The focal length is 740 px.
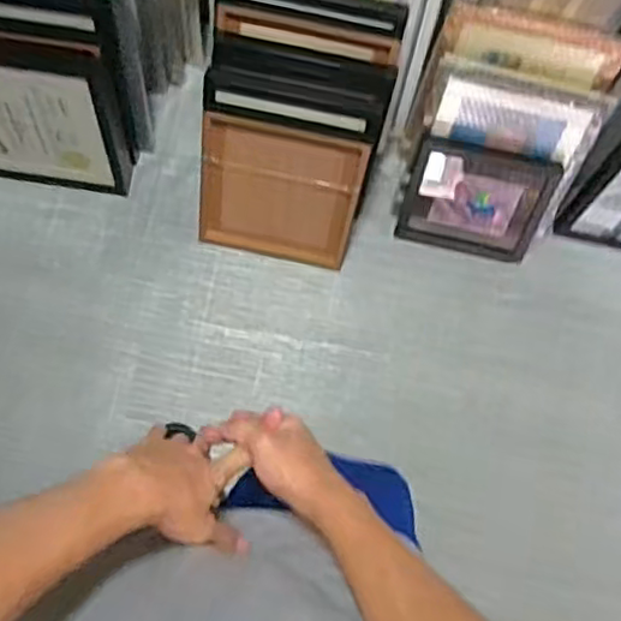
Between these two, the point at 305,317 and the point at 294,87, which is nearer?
the point at 294,87

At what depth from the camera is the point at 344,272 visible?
1464mm

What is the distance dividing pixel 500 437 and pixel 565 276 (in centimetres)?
34.2

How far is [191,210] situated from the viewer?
1.462 metres

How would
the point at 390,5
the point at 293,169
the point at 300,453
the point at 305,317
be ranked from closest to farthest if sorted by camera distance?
the point at 300,453
the point at 390,5
the point at 293,169
the point at 305,317

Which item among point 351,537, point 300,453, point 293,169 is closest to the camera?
point 351,537

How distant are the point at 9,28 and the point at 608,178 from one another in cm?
105.3

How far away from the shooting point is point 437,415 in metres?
1.494

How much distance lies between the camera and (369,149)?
122.6 cm

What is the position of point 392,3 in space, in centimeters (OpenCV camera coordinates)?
(13.0, -49.2, 113.5)

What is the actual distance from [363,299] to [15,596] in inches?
44.08

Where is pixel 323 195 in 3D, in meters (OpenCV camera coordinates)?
(0.023, -0.211, 1.321)

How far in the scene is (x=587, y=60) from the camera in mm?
1219

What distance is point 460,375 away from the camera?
1.493 meters

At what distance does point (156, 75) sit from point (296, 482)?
107.2 centimetres

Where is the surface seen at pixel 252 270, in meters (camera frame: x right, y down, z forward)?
(-0.113, -0.080, 1.431)

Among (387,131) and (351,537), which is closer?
(351,537)

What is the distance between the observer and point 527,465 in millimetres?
1511

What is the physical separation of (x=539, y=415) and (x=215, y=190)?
0.776 meters

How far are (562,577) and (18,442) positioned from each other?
41.02 inches

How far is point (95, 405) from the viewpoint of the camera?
1.405 metres

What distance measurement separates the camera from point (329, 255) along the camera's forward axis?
4.634 feet

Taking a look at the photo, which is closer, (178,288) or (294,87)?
(294,87)
